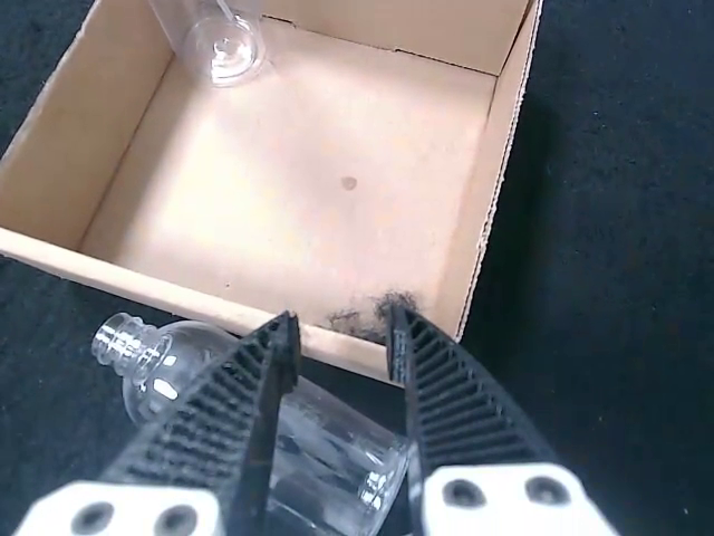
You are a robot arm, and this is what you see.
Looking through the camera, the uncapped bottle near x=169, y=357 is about 6.7 inches away.
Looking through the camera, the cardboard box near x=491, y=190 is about 6.7 inches away.
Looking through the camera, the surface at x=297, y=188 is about 8.6 inches away.
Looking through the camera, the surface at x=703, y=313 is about 7.9 inches away.
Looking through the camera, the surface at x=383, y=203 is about 8.5 inches away.
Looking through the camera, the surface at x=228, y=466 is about 3.3 inches away.
